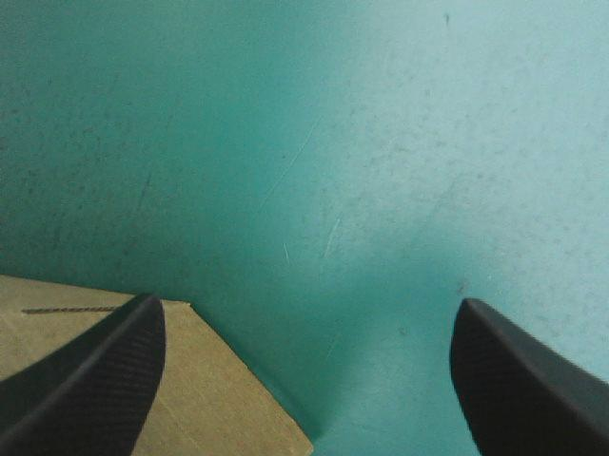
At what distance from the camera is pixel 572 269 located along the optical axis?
229 mm

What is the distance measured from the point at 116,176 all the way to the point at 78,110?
5.4 cm

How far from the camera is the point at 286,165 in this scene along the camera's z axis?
27.2 cm

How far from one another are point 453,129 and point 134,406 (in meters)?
0.204

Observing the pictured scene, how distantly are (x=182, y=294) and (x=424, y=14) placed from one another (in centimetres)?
21.1

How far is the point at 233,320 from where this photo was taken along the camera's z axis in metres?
0.273

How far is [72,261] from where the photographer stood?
30.4 centimetres

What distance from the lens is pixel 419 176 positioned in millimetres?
251

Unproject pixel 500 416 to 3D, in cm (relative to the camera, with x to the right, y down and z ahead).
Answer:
(4.0, 4.3, 9.6)

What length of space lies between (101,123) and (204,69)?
0.078 m

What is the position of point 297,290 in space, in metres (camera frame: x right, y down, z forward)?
(-0.003, 0.048, 0.264)

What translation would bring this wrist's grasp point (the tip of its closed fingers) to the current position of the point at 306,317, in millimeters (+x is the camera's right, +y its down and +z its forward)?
(1, 30, 139)

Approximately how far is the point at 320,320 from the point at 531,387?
180mm

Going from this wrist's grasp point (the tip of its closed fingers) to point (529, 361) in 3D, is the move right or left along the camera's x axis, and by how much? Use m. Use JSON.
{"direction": "right", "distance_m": 0.041}

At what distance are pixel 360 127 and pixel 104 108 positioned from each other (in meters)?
0.167

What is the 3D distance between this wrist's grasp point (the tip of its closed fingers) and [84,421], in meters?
0.056

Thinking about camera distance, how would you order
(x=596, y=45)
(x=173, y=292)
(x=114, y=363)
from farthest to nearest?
(x=173, y=292)
(x=596, y=45)
(x=114, y=363)

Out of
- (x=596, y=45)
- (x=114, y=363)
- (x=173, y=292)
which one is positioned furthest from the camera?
(x=173, y=292)

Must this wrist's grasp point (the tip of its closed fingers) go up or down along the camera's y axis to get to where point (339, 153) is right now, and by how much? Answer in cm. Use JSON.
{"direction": "up", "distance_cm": 6.2}

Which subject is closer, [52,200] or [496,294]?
[496,294]

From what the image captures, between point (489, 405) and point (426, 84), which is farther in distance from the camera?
point (426, 84)

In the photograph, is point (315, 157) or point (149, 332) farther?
point (315, 157)

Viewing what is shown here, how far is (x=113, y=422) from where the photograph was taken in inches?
3.73

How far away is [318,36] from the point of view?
0.272m

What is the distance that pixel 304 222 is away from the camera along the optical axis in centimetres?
26.6

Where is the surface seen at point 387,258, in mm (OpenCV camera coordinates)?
(45, 28, 252)

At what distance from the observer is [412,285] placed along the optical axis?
248 millimetres
